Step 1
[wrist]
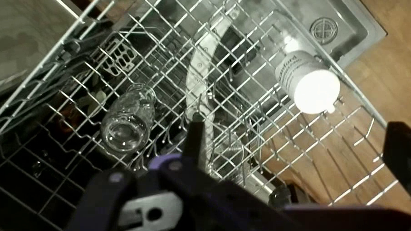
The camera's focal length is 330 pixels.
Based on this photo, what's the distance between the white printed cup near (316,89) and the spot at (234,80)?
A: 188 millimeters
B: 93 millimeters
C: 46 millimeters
A
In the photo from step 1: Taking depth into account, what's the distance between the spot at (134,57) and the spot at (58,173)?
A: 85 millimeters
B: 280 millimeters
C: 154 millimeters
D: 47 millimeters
B
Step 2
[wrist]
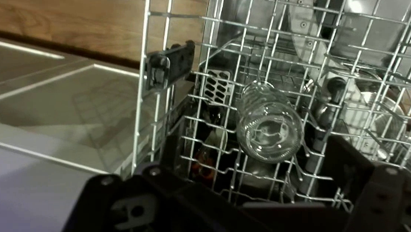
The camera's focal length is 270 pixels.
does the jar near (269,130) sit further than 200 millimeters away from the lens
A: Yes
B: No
A
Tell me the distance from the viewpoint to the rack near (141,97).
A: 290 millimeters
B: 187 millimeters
A
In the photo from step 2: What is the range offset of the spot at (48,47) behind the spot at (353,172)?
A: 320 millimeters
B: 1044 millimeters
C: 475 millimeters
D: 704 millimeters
B
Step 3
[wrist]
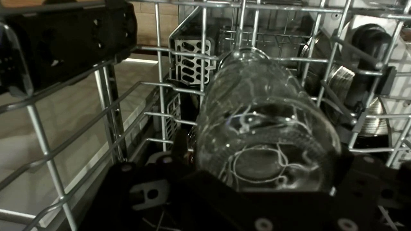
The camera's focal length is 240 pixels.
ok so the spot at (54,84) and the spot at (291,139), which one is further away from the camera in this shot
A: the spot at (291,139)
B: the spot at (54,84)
B
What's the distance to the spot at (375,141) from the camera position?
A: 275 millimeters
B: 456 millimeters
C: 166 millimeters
A
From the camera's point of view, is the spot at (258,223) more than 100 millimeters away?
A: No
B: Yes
A
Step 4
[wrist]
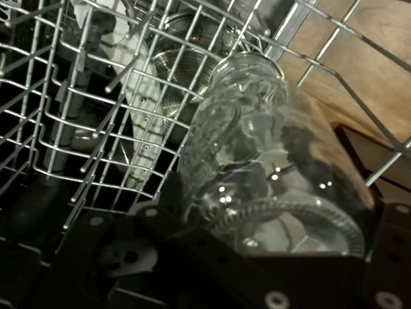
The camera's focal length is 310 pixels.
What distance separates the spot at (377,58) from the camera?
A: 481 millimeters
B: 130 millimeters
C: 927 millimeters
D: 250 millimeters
C
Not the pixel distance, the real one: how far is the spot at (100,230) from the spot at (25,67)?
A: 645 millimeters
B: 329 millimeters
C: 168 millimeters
B
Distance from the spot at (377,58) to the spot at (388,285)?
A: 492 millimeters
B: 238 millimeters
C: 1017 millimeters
C
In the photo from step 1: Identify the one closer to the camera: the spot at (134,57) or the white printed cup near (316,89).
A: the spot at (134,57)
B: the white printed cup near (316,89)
B
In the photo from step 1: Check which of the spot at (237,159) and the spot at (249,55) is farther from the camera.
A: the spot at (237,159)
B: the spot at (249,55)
A
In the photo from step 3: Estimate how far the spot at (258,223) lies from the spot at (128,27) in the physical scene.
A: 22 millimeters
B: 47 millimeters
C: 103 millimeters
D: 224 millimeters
D
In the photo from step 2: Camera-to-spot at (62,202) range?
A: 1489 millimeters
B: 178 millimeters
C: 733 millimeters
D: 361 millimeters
D
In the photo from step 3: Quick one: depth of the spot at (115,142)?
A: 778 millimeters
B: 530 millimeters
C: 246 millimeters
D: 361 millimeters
C
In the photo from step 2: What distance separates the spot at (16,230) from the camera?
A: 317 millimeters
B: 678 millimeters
A
